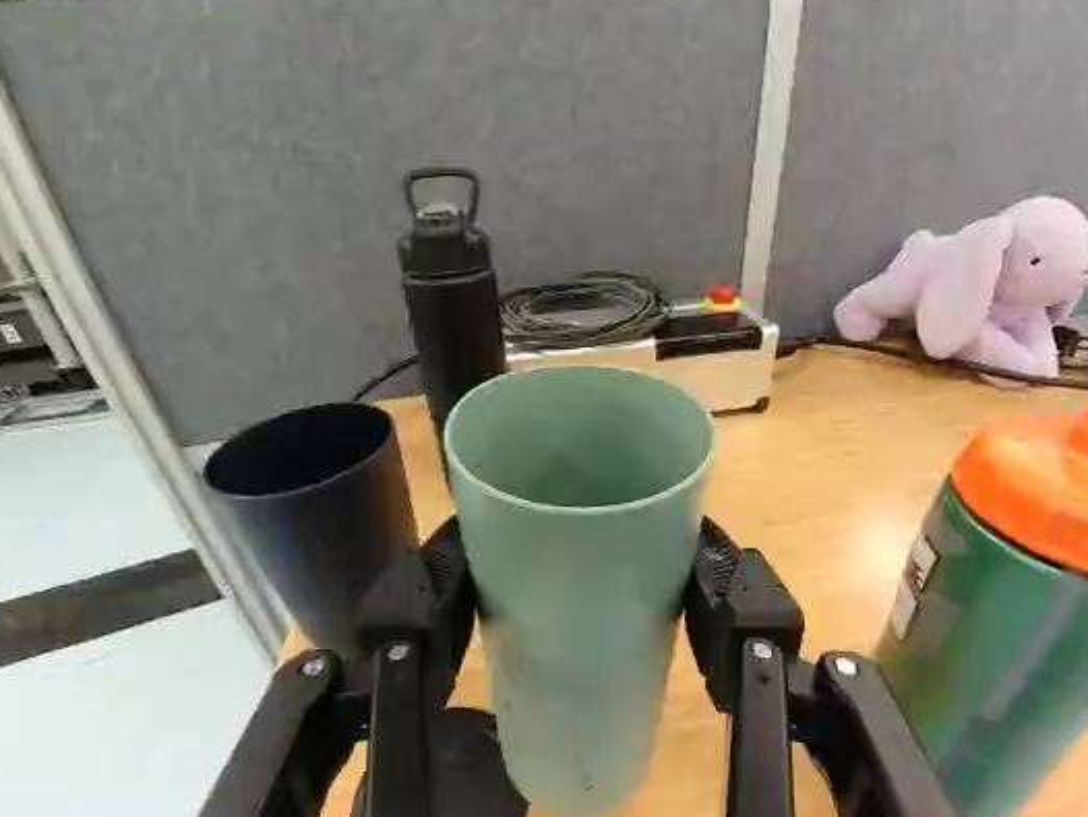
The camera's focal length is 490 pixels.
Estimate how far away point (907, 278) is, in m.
0.663
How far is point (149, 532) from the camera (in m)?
1.534
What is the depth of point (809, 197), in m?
0.695
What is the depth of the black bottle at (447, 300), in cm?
37.4
